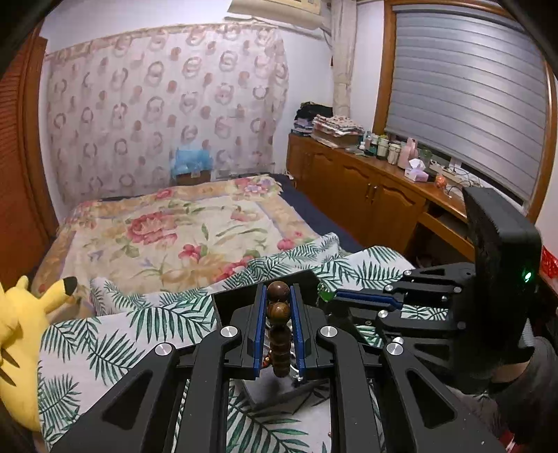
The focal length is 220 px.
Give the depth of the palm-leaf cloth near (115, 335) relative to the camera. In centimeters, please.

19.9

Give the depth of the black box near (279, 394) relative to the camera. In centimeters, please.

14.1

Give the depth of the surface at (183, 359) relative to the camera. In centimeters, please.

6.6

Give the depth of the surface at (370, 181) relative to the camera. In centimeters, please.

131.2

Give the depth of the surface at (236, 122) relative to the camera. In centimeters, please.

171.7

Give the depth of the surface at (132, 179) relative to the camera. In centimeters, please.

153.4

